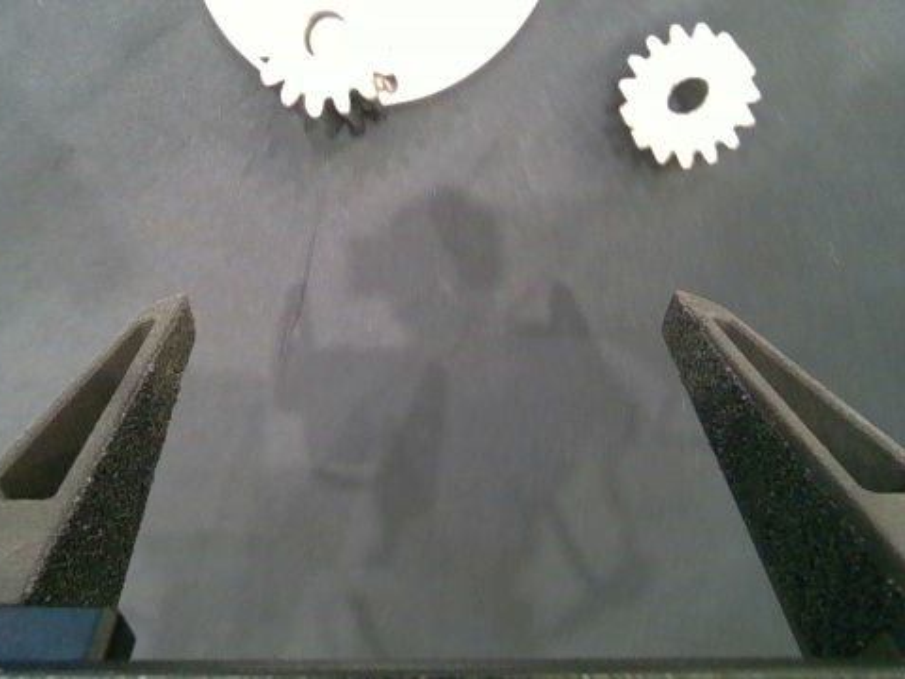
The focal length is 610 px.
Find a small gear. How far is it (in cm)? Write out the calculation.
Position in the image: (692, 93)
Endpoints: (651, 39), (720, 142)
Apparent size = √((720 - 651)² + (142 - 39)²) = 124 px
Physical size ≈ 4.1 cm
Distance = focal length · physical size / apparent size = 610 · 4.1 / 124 = 20.2 cm
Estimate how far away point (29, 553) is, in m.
0.069
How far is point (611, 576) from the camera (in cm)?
25.4
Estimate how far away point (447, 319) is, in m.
0.246
